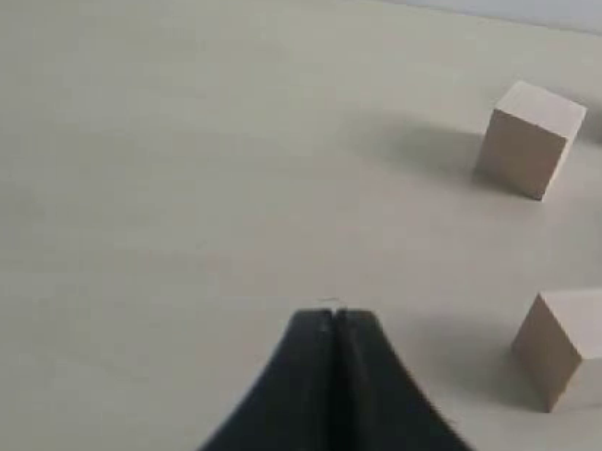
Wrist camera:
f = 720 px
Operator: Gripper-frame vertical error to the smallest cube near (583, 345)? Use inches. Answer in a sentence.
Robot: The up/down offset of the smallest cube near (583, 345) from the tool axis, in the gripper's own frame, is 4.2 inches down.
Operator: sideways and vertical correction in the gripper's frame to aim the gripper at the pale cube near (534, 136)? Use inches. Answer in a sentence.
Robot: Aligning the claw with the pale cube near (534, 136) in the gripper frame takes 4.7 inches right and 2.4 inches down.
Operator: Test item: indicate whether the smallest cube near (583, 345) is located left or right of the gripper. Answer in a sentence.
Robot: To bring the tool in line with the smallest cube near (583, 345), nudge it right.
